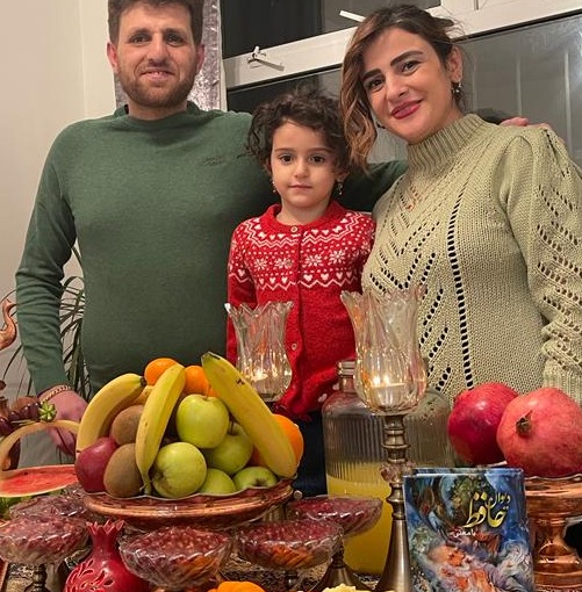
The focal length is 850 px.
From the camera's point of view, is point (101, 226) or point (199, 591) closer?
point (199, 591)

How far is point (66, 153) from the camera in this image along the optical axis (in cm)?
224

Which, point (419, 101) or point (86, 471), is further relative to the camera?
point (419, 101)

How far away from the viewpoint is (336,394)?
1222 millimetres

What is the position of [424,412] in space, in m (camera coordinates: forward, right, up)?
(1.19, 0.19, -0.16)

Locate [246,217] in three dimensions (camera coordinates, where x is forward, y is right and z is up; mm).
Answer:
(2114, -110, 195)

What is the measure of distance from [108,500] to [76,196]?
132 centimetres

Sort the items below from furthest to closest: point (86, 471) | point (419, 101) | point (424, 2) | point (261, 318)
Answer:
point (424, 2) > point (419, 101) > point (261, 318) > point (86, 471)

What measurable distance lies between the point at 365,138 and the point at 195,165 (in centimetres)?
56

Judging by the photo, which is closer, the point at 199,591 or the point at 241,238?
the point at 199,591

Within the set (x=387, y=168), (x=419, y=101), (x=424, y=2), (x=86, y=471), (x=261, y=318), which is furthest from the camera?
(x=424, y=2)

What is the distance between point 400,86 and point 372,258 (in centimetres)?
34

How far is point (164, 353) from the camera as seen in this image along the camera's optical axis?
7.01ft

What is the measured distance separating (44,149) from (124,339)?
1.52 m

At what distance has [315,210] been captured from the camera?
183 cm

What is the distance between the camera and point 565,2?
8.69ft

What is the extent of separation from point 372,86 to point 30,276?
112cm

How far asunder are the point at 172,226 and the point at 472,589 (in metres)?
1.40

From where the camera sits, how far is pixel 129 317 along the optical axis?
2.14 metres

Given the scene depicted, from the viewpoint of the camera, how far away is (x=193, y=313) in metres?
2.11

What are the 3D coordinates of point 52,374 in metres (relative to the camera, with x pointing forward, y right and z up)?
(2.21, -0.62, -0.20)

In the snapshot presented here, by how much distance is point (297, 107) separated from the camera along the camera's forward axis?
180 centimetres

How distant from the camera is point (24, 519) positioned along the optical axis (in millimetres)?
1070
